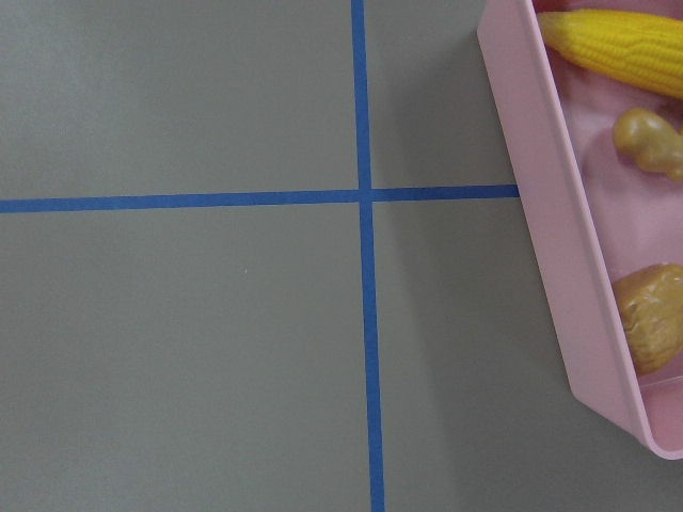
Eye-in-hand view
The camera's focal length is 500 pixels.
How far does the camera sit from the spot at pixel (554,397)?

Close to 0.366 m.

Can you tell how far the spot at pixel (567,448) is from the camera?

The spot at pixel (567,448) sits about 0.363 m away.

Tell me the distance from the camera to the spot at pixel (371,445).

It's about 0.361 m away.

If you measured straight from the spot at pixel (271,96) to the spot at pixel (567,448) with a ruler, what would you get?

Straight line: 0.343 m.

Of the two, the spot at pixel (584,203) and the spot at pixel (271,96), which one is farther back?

The spot at pixel (271,96) sits farther back.

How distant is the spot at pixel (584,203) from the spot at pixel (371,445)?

They're about 0.218 m apart.

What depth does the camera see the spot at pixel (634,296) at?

I'd say 0.321 m.

